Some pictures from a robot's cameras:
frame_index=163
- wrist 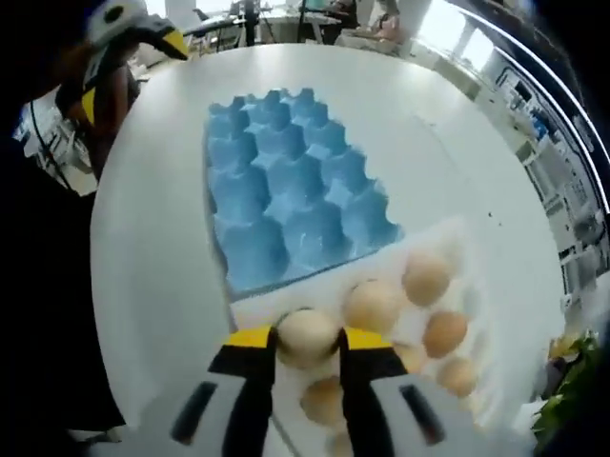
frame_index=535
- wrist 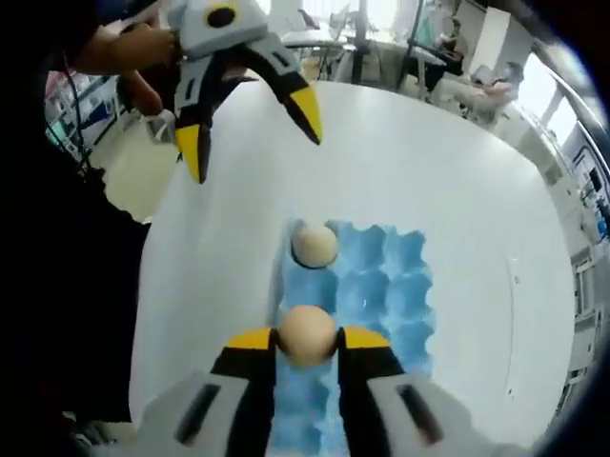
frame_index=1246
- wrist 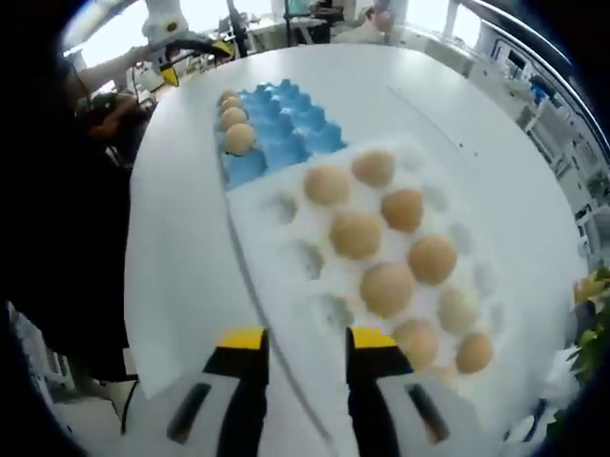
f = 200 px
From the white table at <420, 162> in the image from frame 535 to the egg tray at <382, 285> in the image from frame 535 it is two hundred thirty-eight millimetres.
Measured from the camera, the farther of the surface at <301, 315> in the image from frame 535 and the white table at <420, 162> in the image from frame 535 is the white table at <420, 162> in the image from frame 535.
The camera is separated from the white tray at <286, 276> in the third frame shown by one hundred fifty-three millimetres.
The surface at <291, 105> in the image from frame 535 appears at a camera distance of one hundred thirty-four millimetres.
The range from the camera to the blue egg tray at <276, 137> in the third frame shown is two hundred twenty-seven millimetres.
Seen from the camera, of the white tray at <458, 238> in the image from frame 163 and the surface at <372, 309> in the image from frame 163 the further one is the white tray at <458, 238> in the image from frame 163.
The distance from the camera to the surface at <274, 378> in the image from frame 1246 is one hundred forty-six millimetres.
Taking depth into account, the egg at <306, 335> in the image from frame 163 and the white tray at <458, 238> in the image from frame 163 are one hundred eighty-one millimetres apart.
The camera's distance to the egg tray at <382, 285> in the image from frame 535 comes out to one hundred sixty-nine millimetres.
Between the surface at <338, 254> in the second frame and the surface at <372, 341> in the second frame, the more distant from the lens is the surface at <338, 254> in the second frame.
